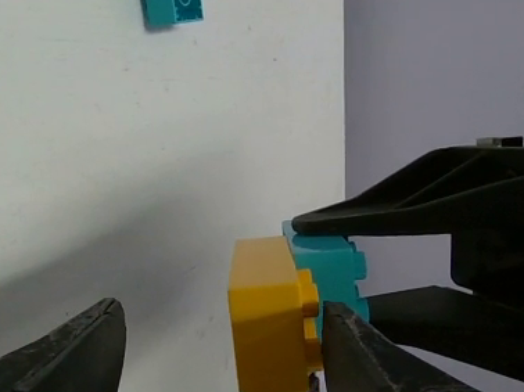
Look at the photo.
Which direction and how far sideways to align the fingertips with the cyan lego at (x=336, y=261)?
Right by 3.6 cm.
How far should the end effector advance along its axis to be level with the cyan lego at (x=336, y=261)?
2.6 cm.
